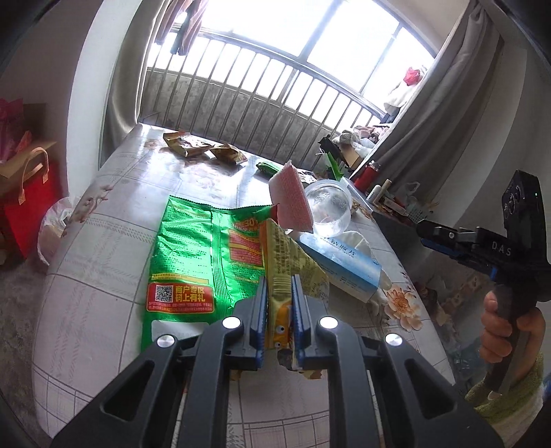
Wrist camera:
big green snack bag (x, y) ... column 193, row 261
depth to the table near column 103, row 275 ... 152 millimeters
yellow snack wrapper visible ... 1
